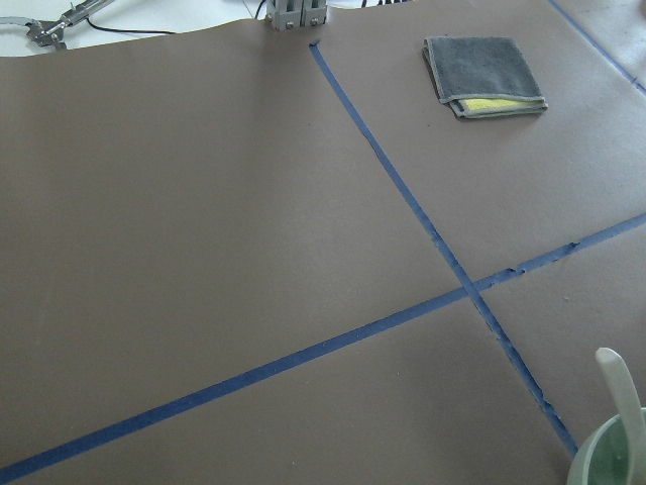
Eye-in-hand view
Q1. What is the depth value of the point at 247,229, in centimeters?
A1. 41.0 cm

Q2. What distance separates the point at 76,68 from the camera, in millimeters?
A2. 484 mm

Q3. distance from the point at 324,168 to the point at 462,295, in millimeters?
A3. 177 mm

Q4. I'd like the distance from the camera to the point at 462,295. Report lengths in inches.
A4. 16.0 in

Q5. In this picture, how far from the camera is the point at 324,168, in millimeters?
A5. 460 mm

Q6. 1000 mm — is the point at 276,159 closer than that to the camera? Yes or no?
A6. yes

